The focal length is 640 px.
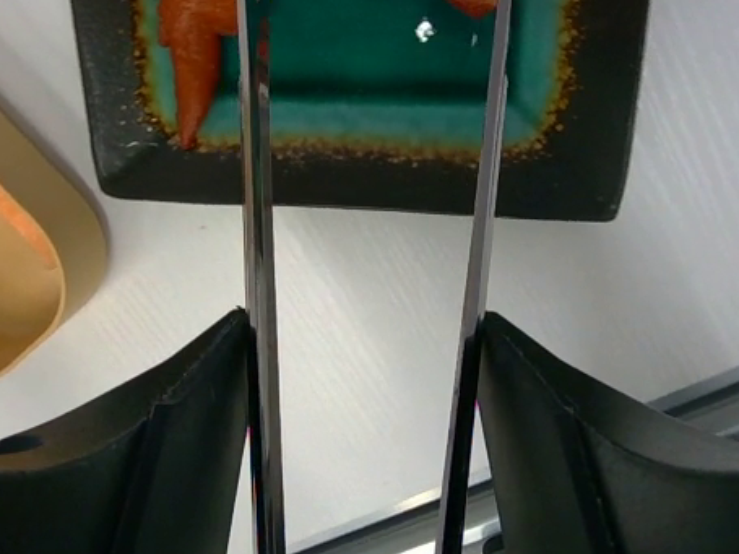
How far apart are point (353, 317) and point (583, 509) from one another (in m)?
0.219

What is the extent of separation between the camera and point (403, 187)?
0.789 feet

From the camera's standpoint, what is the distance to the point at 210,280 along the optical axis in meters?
0.294

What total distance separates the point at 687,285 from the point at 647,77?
8.9cm

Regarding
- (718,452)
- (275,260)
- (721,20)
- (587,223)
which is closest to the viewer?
(718,452)

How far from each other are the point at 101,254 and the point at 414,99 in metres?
0.156

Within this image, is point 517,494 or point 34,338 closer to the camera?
point 517,494

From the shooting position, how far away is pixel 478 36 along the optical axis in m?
0.229

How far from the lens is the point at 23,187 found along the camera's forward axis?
0.251 metres

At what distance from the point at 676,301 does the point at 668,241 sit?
28mm

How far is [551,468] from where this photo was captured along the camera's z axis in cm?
8.9

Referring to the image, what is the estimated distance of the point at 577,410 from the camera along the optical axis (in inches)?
3.49

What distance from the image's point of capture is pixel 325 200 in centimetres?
24.4

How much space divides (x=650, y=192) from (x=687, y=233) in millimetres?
24

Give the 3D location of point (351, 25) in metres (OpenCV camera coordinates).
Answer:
(-0.007, -0.094, 0.234)

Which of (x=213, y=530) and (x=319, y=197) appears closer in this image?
(x=213, y=530)

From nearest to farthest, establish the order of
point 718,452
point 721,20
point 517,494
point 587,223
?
point 718,452, point 517,494, point 721,20, point 587,223

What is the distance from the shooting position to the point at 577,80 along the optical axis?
222mm

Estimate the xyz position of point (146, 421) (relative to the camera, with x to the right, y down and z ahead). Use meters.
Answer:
(-0.030, 0.019, 0.086)

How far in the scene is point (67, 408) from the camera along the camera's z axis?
1.098 feet

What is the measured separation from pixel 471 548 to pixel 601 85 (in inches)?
9.34

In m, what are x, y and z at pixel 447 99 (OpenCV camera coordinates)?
(0.030, -0.067, 0.238)
